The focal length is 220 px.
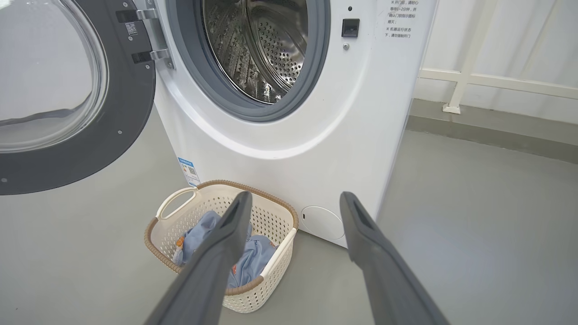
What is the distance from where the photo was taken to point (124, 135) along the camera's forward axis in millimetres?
462

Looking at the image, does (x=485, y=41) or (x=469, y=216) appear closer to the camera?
(x=469, y=216)

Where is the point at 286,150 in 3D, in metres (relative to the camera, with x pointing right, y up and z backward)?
(-0.002, 0.019, -0.449)

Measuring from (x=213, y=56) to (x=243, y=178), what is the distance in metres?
0.289

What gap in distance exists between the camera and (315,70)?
0.336 metres

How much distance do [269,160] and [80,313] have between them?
0.494 m

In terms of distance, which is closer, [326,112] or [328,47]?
[328,47]

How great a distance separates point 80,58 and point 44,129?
13.8 centimetres

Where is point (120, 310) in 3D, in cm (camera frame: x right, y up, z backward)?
(-33.5, -30.1, -43.6)

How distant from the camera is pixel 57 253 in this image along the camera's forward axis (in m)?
0.550

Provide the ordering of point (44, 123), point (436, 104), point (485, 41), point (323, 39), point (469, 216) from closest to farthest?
point (323, 39)
point (44, 123)
point (469, 216)
point (485, 41)
point (436, 104)

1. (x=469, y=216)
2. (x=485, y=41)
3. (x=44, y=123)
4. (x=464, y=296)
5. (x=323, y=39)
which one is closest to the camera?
(x=323, y=39)

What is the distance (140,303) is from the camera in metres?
0.447

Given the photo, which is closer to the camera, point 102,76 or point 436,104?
point 102,76

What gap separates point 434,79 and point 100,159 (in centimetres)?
117.2

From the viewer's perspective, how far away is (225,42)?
0.617 m

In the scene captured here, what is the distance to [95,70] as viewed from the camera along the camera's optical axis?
1.248 feet

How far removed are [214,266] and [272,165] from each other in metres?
0.413

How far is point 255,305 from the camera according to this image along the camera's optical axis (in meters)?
0.380

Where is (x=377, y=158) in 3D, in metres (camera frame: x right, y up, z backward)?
(0.138, 0.003, -0.347)

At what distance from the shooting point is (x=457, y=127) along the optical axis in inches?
36.22

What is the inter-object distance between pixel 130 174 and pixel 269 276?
0.733m

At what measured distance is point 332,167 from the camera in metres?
0.400
